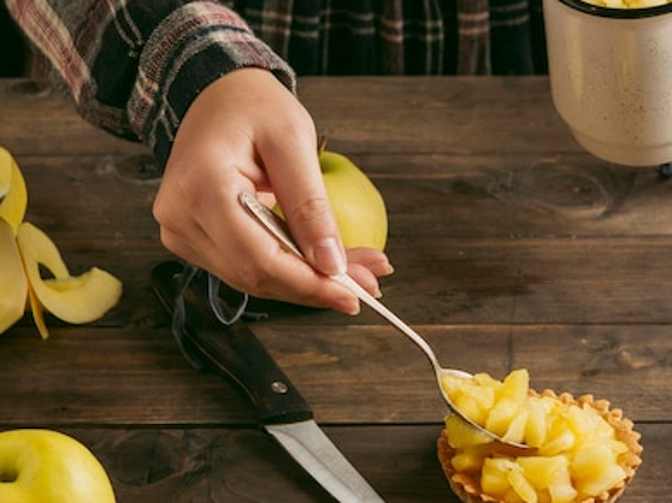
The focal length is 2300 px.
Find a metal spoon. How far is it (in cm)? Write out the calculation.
Location: (371, 302)
Edges: (240, 192), (526, 447)
Apparent size = sqrt((526 - 240)**2 + (447 - 192)**2) = 383 px
Physical size ~ 16.7 cm
Depth = focal length * physical size / apparent size = 2300 * 16.7 / 383 = 100.3 cm
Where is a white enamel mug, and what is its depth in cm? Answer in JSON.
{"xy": [645, 59], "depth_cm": 102.8}
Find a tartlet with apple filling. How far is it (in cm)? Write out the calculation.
Location: (548, 457)
Edges: (441, 433), (634, 472)
Apparent size = sqrt((634 - 441)**2 + (472 - 433)**2) = 197 px
Physical size ~ 8.6 cm
Depth = focal length * physical size / apparent size = 2300 * 8.6 / 197 = 100.4 cm
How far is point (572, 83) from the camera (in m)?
1.06
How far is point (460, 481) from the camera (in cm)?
100.2
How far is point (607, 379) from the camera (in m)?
1.07
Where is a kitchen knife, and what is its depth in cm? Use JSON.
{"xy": [269, 397], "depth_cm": 105.0}
